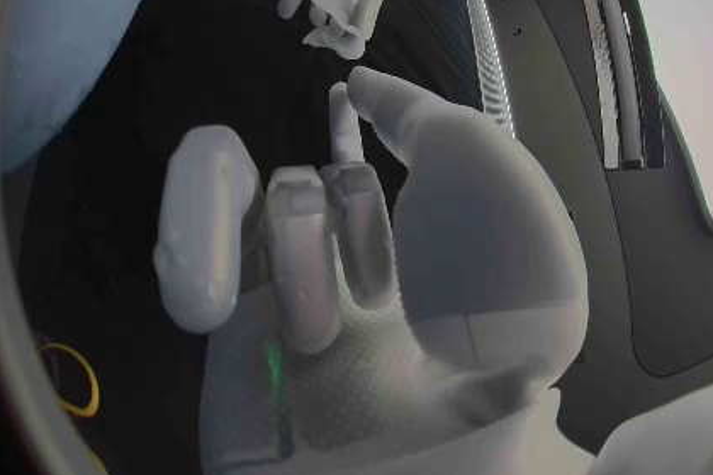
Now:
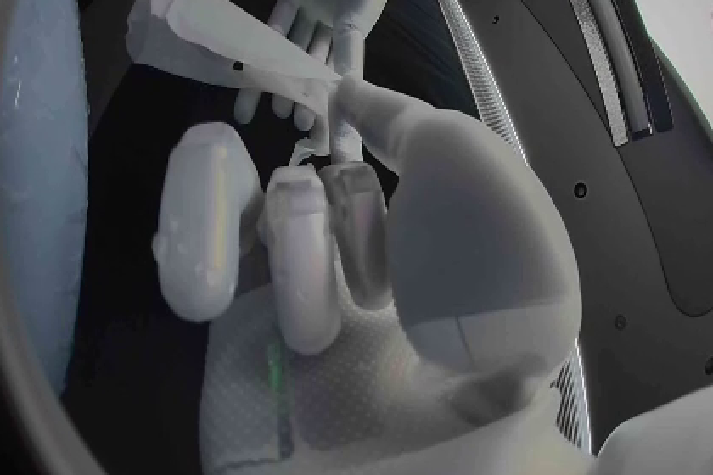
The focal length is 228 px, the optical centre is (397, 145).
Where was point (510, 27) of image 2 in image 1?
[530, 43]
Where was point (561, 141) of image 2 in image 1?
[557, 165]
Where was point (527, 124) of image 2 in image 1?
[528, 139]
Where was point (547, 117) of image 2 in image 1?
[548, 139]
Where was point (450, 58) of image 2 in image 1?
[467, 54]
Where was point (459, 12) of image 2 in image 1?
[484, 14]
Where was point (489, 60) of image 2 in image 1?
[504, 68]
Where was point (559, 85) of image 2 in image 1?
[566, 112]
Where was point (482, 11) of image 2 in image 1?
[507, 19]
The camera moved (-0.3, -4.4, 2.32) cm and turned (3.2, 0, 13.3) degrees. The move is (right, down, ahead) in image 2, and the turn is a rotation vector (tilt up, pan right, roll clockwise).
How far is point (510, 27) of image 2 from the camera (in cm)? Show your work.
Match in image 1: (530, 43)
Lens distortion: too large to triangulate
Depth by eye: about 164.5 cm
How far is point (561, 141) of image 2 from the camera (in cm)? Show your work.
Match in image 1: (557, 165)
Lens distortion: too large to triangulate
Depth by eye: about 119.3 cm
